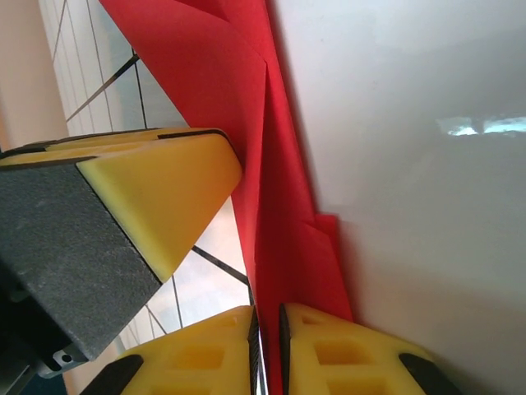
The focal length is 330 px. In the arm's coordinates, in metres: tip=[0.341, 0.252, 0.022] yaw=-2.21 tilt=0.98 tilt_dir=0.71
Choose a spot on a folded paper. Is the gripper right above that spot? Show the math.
Folded paper: pixel (246, 107)
Spot straight below the gripper: (269, 320)
Gap right in the picture ≈ -0.014 m
Gap up in the picture ≈ 0.059 m
Picture right, in the arm's axes = (cos(yaw), sin(yaw)) = (cos(-2.21), sin(-2.21)) = (-0.597, -0.803)
Picture up, in the arm's axes = (-sin(yaw), cos(yaw)) = (0.803, -0.597)
Move = gap right × picture right + gap up × picture up = -0.014 × (-0.597, -0.803) + 0.059 × (0.803, -0.597) = (0.056, -0.024) m
Target = tip + move = (0.341, 0.252) + (0.056, -0.024) = (0.397, 0.228) m
Distance to move = √(0.056² + (-0.024)²) = 0.061 m
Lined up (within 0.02 m)? 0.061 ≥ 0.02, so no
